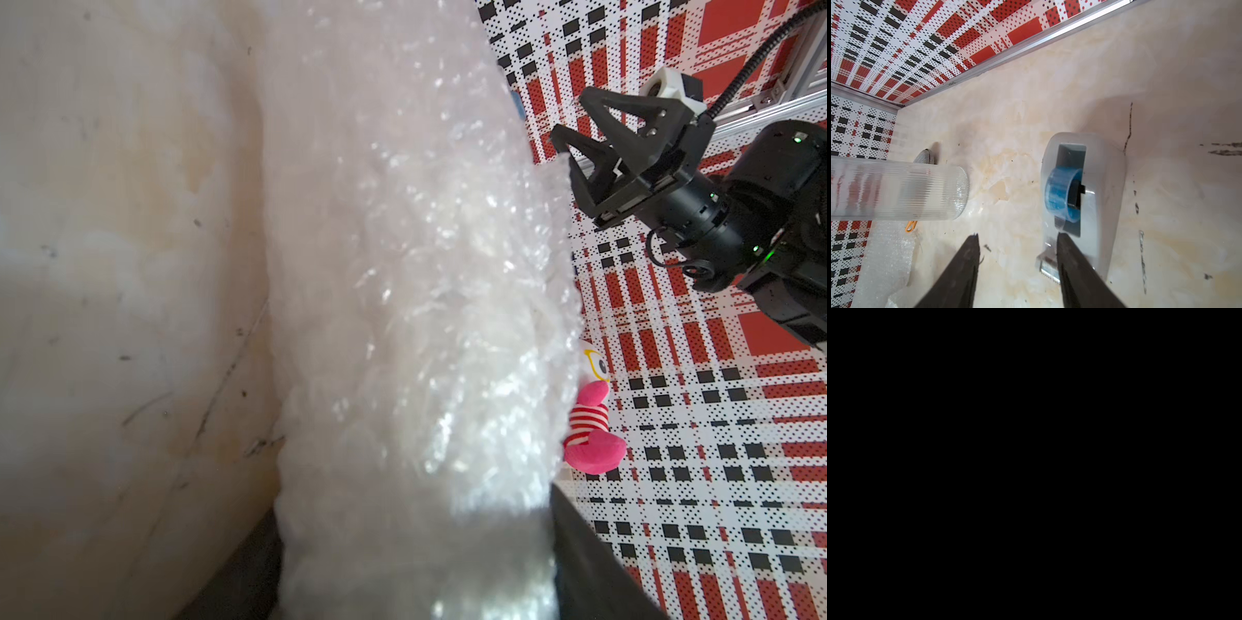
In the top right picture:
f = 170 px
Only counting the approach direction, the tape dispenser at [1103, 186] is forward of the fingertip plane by 1.5 in.
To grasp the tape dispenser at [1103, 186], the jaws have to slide right.
